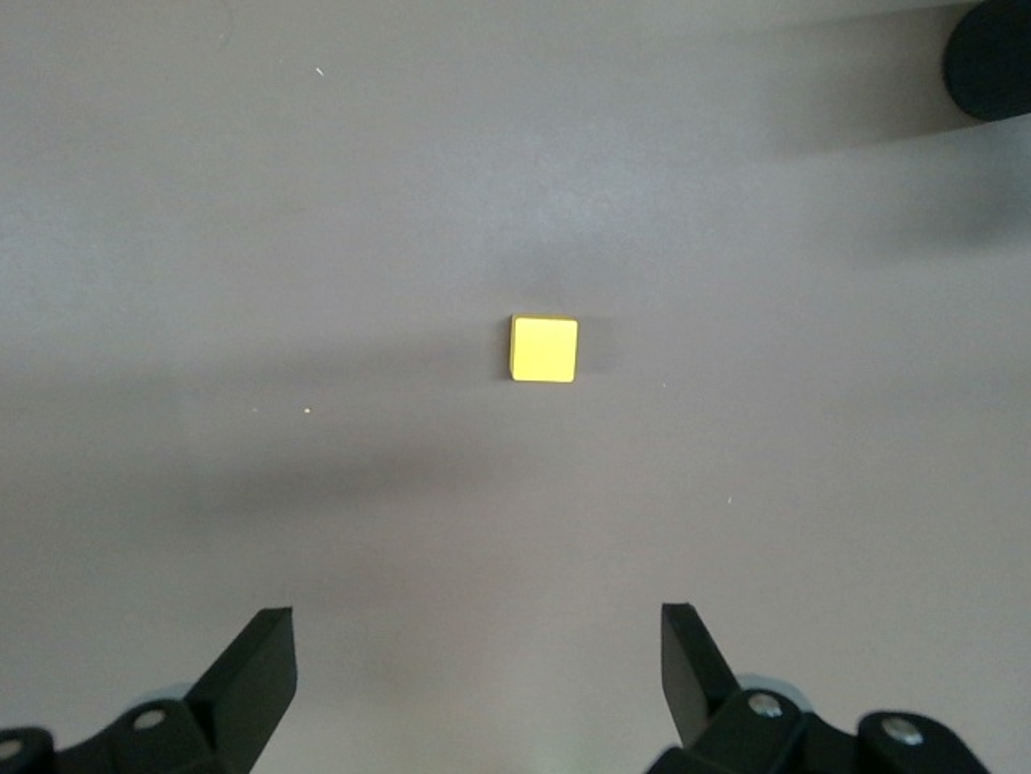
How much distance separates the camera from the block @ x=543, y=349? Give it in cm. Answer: It's roughly 50.0 cm from the lens.
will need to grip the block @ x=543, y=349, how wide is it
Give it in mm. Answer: About 54 mm.
